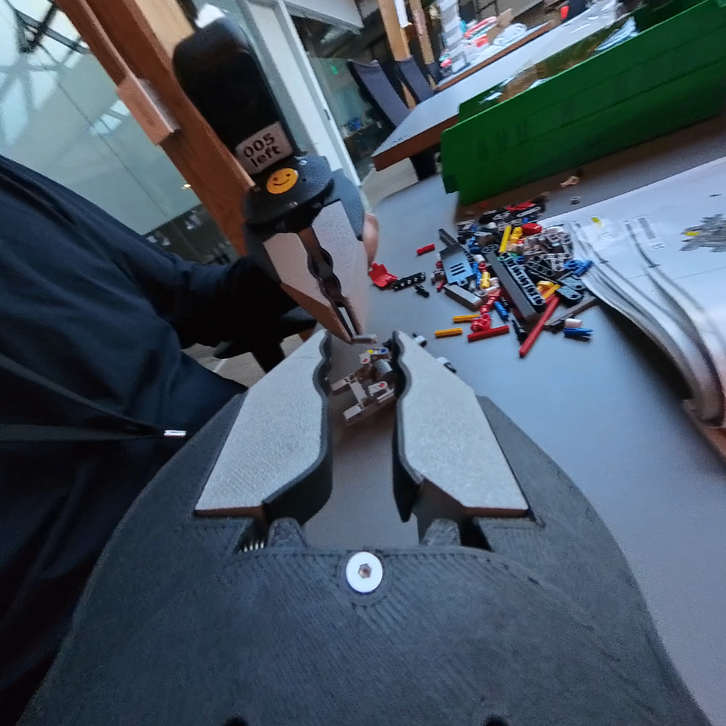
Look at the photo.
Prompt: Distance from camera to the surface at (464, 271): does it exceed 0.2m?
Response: yes

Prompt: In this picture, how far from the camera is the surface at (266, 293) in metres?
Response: 0.394

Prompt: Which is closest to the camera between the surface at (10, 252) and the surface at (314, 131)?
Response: surface at (10, 252)

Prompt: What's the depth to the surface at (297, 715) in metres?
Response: 0.037

